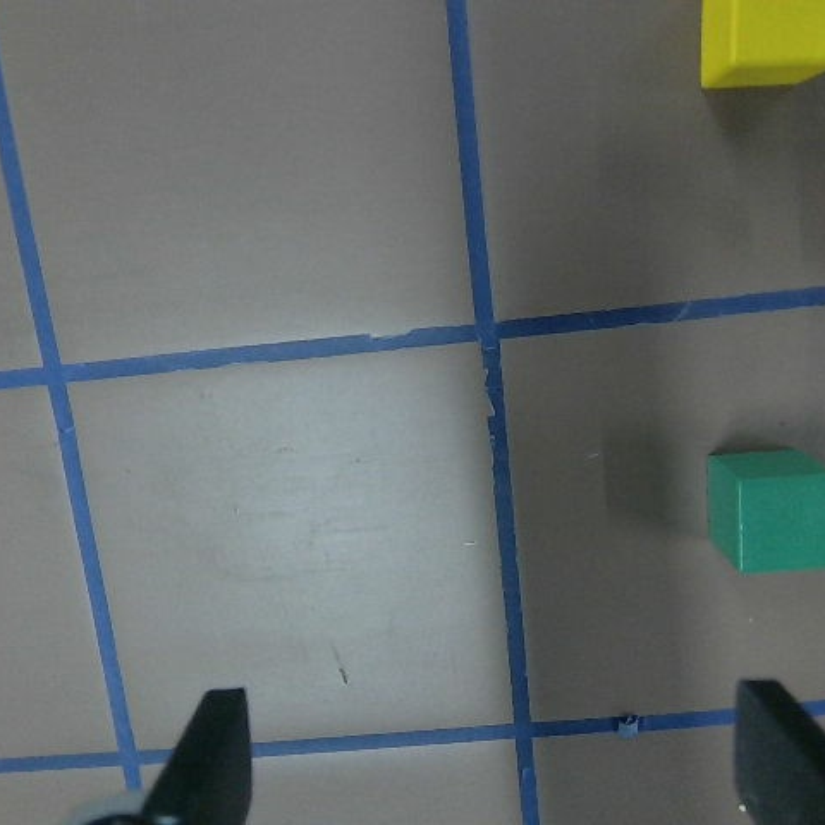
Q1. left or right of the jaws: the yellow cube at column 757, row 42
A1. For the yellow cube at column 757, row 42, it's right.

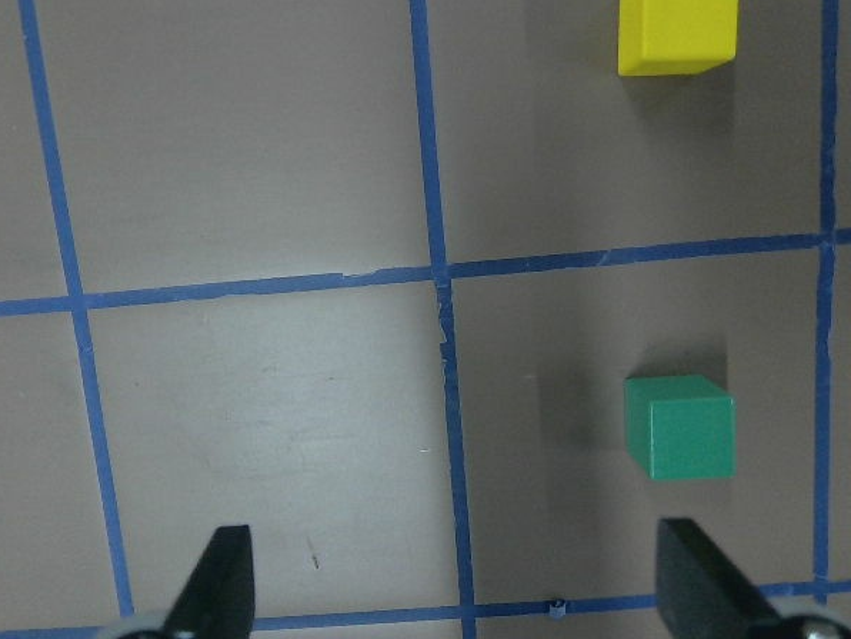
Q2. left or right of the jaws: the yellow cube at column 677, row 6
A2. For the yellow cube at column 677, row 6, it's right.

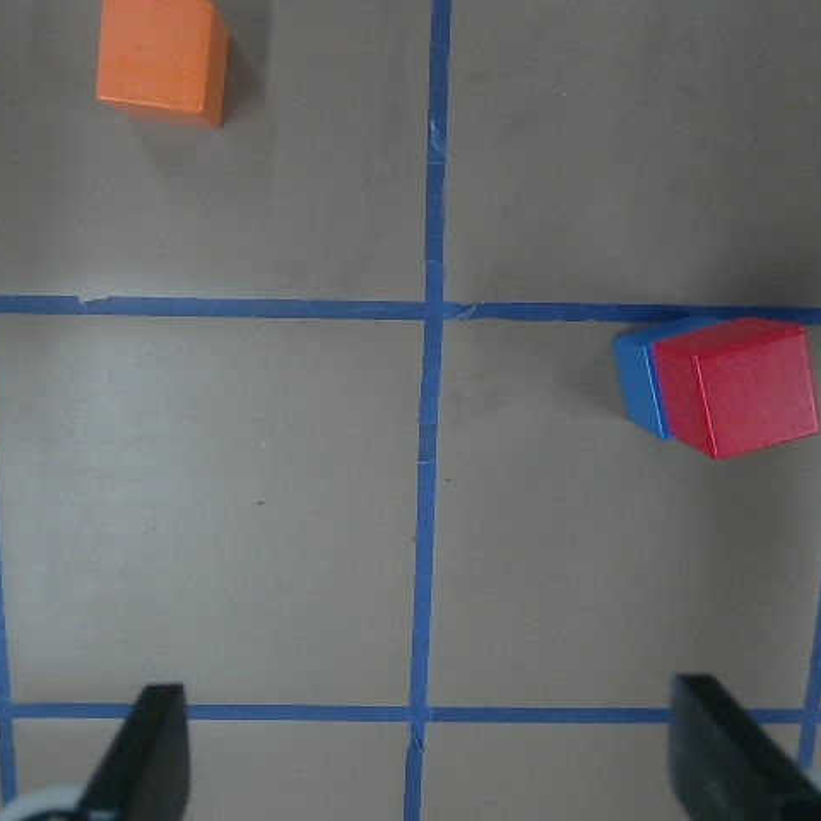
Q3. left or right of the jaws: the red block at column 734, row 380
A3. For the red block at column 734, row 380, it's right.

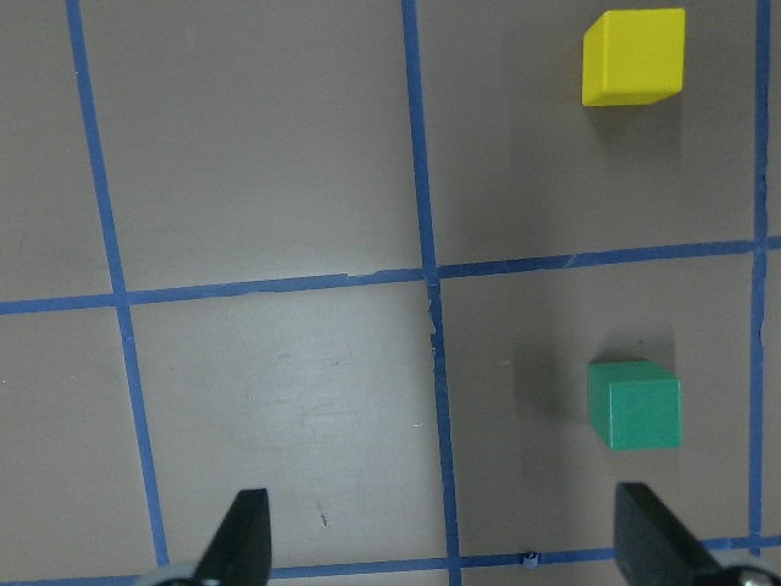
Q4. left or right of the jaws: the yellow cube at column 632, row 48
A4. For the yellow cube at column 632, row 48, it's right.

